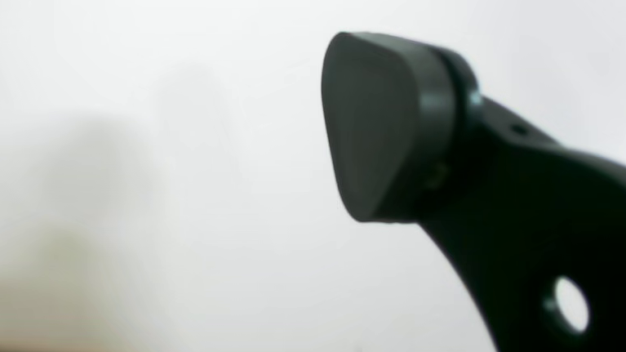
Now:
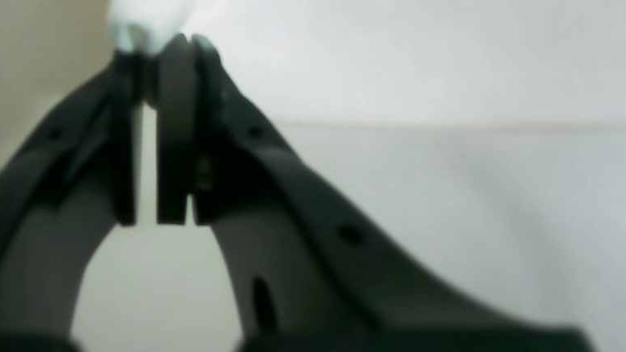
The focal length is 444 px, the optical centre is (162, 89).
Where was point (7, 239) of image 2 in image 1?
on the gripper
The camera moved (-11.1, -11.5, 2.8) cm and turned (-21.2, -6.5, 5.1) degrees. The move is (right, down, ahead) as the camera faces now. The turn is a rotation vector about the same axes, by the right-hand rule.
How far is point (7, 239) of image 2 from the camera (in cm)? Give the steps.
Same point in image 1: it moves with the camera, so can't triangulate
Depth ≈ 6.1 cm
